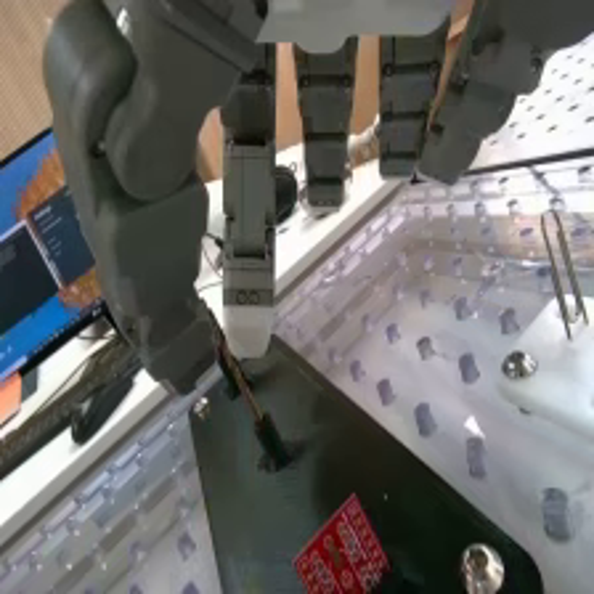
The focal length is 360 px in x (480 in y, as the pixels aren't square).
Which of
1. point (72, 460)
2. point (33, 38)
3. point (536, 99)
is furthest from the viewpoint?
point (33, 38)

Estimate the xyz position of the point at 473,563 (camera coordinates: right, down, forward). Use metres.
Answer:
(0.040, 0.047, 0.083)

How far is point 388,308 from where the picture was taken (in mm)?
211

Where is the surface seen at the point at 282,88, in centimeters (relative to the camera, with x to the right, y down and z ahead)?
(-12.9, -108.8, 252.9)

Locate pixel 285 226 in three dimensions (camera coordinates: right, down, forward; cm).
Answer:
(-3.7, -12.2, 86.0)

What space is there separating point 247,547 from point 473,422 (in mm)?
85

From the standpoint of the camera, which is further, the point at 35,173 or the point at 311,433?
the point at 35,173

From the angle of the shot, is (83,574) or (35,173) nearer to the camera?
(83,574)

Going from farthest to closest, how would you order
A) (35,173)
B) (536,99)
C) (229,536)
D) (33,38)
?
(33,38) > (35,173) > (536,99) > (229,536)

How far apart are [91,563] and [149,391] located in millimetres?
379

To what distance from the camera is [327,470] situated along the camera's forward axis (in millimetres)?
133

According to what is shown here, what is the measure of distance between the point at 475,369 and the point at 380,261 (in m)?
0.132

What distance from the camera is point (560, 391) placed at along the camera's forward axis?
0.343 ft

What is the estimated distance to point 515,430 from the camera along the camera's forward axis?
0.373ft

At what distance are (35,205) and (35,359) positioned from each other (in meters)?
0.265

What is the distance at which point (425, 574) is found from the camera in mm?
88

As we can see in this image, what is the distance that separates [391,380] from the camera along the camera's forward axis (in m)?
0.165

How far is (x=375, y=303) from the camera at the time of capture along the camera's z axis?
0.225 metres

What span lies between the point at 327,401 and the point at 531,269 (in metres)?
0.104

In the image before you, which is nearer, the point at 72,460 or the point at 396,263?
the point at 396,263

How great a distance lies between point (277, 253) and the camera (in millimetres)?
728

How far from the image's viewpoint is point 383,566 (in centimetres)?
9.0

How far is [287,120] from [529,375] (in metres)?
2.637
